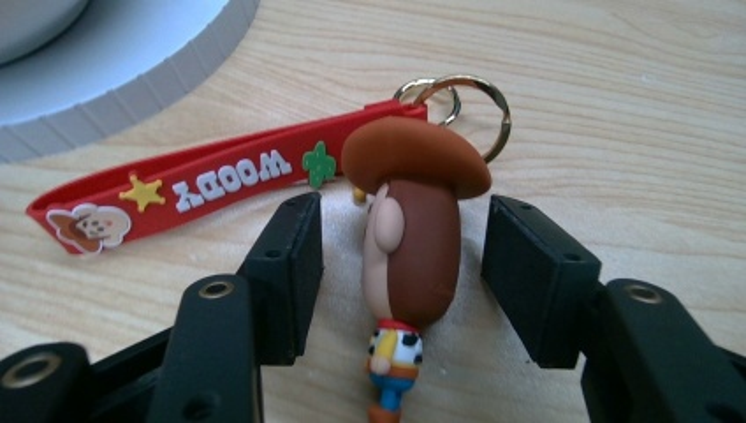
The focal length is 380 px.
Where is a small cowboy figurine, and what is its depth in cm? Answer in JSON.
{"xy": [412, 164], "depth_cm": 8.7}
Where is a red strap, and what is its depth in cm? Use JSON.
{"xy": [146, 196], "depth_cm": 10.0}
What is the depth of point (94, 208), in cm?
9.7
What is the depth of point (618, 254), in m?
0.11
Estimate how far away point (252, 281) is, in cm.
6.8
